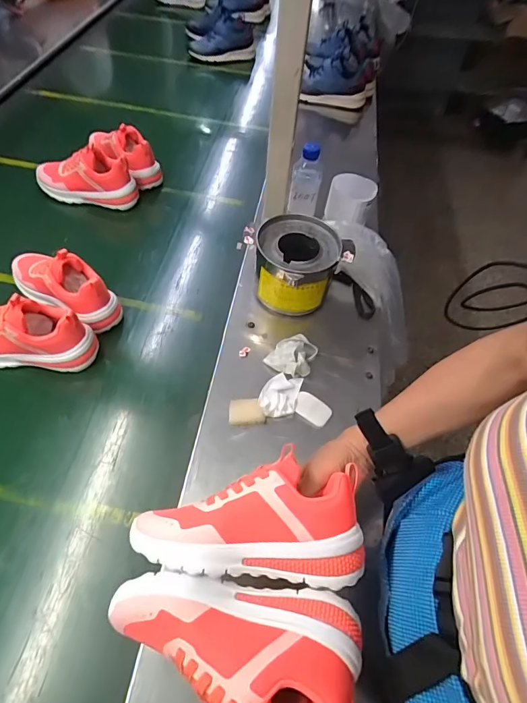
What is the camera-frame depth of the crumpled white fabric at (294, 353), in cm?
65.4
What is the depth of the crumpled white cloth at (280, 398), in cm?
61.1
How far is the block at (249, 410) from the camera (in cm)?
59.8
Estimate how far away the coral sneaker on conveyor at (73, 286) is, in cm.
68.1
